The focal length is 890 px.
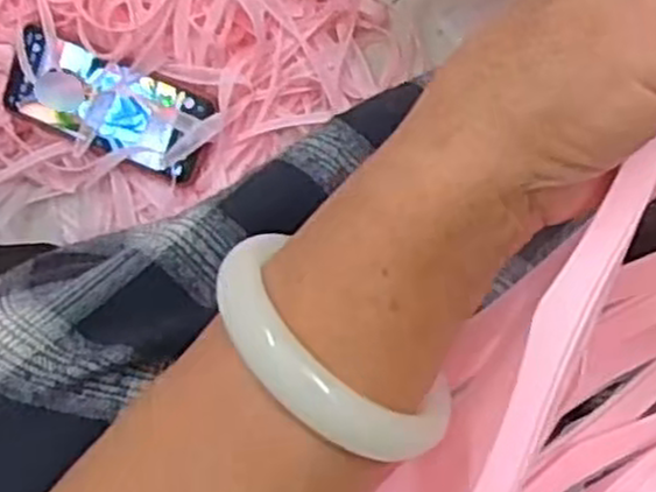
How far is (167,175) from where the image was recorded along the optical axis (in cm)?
72.4

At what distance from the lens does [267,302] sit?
224mm

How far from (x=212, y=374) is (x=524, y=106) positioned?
10.0 centimetres

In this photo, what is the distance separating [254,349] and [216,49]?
1.630ft

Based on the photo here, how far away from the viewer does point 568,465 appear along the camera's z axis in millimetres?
295

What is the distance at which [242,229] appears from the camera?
1.051 feet

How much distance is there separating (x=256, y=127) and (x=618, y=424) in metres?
0.450

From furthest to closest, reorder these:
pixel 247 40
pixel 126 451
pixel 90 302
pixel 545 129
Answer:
1. pixel 247 40
2. pixel 90 302
3. pixel 126 451
4. pixel 545 129

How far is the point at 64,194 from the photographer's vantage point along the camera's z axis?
0.750 m

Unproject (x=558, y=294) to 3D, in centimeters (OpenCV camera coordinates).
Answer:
(6.1, 1.3, 22.8)

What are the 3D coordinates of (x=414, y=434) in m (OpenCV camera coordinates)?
(0.023, 0.050, 0.236)

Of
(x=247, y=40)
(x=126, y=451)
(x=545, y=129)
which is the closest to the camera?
(x=545, y=129)

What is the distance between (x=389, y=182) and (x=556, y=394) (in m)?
0.074

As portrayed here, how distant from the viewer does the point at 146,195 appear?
28.67 inches

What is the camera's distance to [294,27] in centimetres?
66.6

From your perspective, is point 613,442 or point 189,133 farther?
point 189,133

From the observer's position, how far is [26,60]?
2.348 ft

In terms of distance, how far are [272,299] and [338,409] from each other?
1.25 inches

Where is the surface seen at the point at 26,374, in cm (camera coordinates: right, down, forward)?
(-9.1, 3.9, 28.4)

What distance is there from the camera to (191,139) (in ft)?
2.295

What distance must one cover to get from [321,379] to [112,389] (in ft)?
0.328

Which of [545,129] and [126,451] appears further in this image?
[126,451]

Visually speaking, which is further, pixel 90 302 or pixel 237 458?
pixel 90 302
